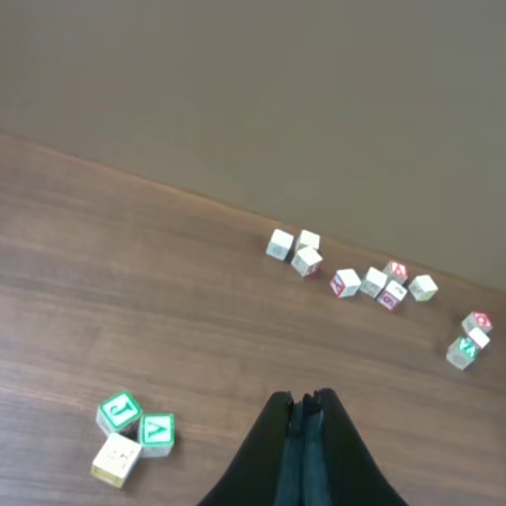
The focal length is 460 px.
Question: Tell me if the green-faced cube near (118, 413) is wider than 0.08 m. (Y/N)
Answer: N

Question: What depth would a depth sensor at the camera report for the green-faced cube near (118, 413)? Roughly is fine.
Answer: 0.42 m

Question: Give the depth of the tree cube near (422, 287) relative to the camera. Roughly is fine.
Answer: 0.73 m

